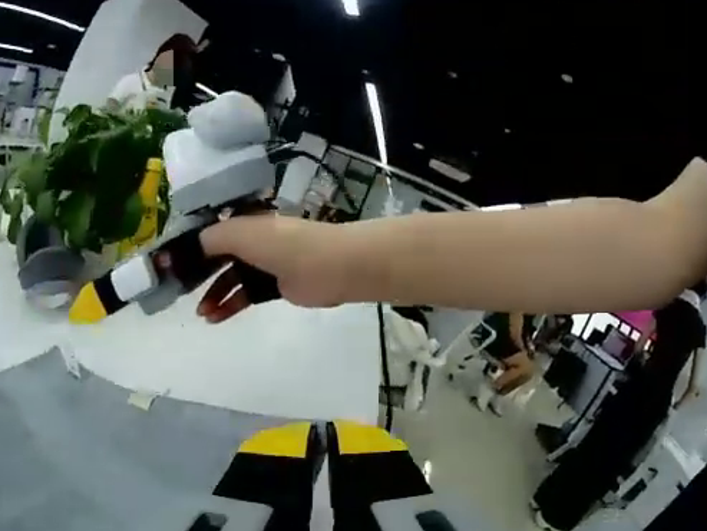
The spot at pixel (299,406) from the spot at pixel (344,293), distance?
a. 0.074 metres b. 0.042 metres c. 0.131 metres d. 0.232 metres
d

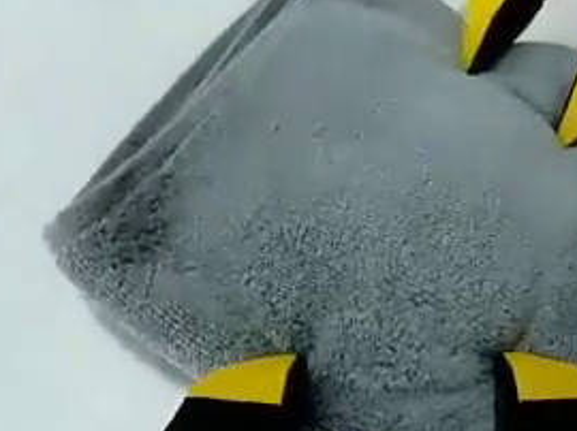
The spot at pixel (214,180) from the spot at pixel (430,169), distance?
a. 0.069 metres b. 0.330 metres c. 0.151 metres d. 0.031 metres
a

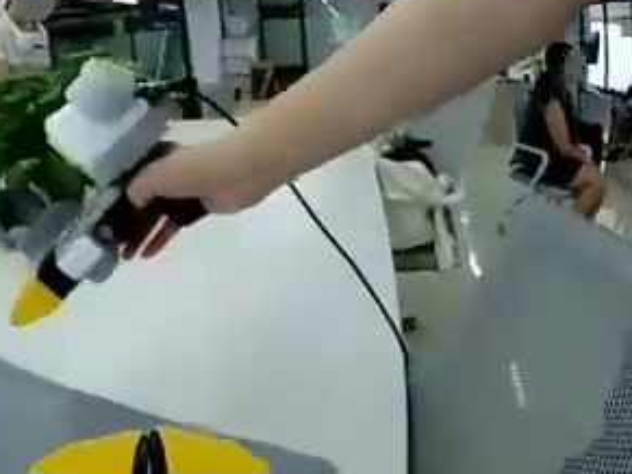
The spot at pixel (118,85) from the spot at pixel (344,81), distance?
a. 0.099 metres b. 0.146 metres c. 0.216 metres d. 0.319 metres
b

